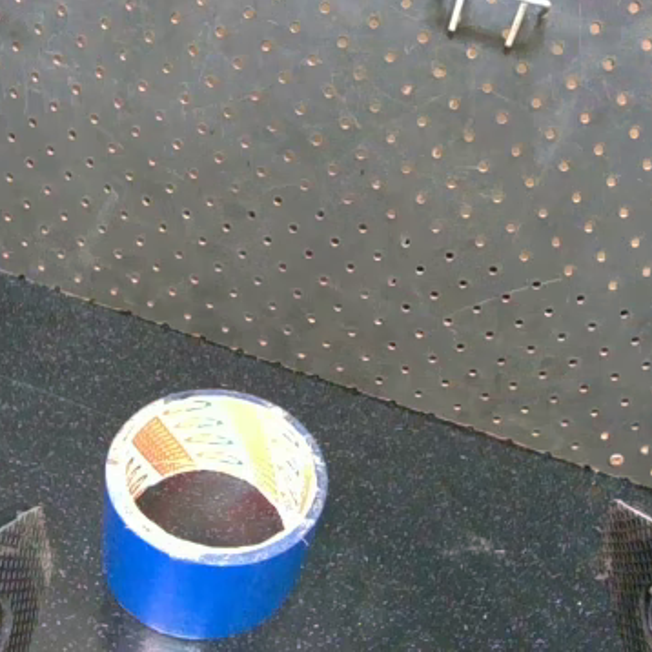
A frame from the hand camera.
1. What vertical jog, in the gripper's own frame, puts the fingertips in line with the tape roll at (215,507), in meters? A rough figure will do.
0.14 meters down.
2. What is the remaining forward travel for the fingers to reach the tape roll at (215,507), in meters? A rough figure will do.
0.14 meters.
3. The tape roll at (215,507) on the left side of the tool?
Yep.
